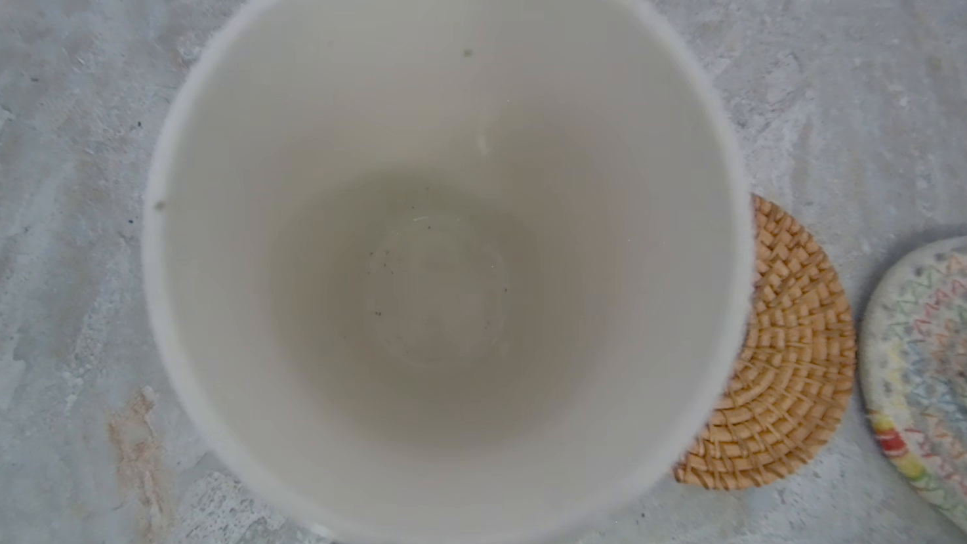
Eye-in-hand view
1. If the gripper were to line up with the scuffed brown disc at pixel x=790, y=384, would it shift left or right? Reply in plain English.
I'm going with right.
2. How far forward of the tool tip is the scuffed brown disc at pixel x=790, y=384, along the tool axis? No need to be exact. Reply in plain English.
Around 6 cm forward.
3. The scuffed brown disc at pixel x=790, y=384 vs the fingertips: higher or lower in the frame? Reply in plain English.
The scuffed brown disc at pixel x=790, y=384 is higher in the frame.
